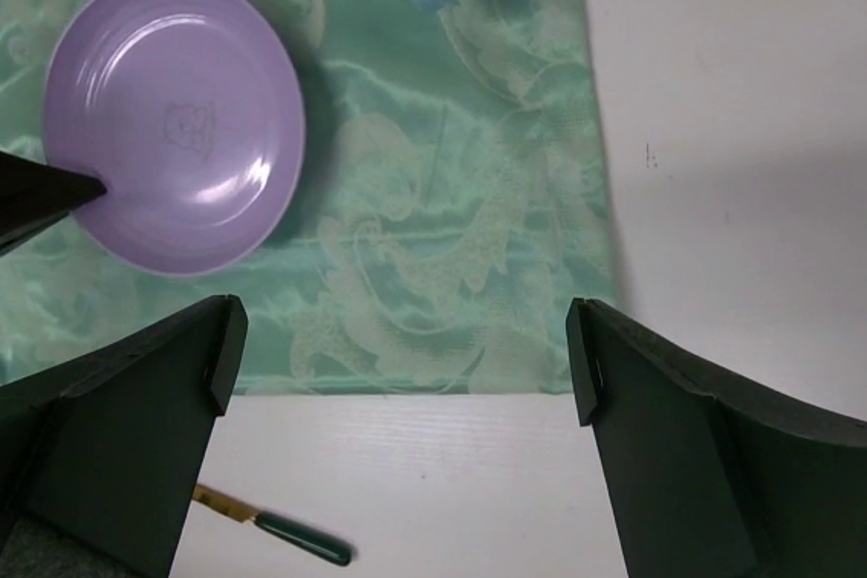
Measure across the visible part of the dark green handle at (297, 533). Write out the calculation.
True size ≈ 8.0 cm
Edges: (258, 515), (351, 558)
Size in the image = √((351 - 258)² + (558 - 515)²) = 102 px
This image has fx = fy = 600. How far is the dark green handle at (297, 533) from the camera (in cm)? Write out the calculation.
Distance from the camera = focal length · true size / size in the image = 600 · 8.0 / 102 = 47.1 cm
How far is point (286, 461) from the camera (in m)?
0.448
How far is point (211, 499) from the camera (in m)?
0.475
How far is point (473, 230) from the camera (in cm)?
37.1
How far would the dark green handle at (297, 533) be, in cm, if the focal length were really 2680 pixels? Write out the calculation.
Distance from the camera = focal length · true size / size in the image = 2680 · 8.0 / 102 = 210.2 cm
